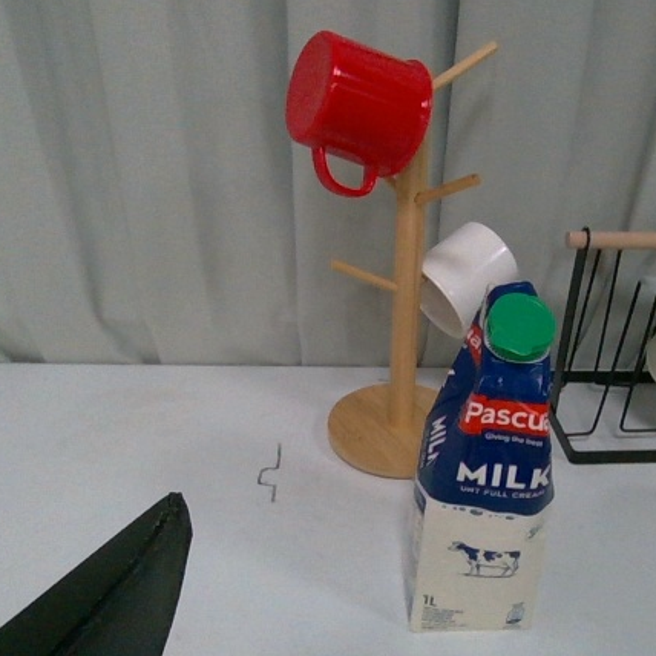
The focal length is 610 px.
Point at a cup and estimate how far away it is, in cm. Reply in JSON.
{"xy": [360, 103], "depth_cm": 35.9}
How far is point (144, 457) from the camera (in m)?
0.511
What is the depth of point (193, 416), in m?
0.563
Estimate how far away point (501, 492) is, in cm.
29.8
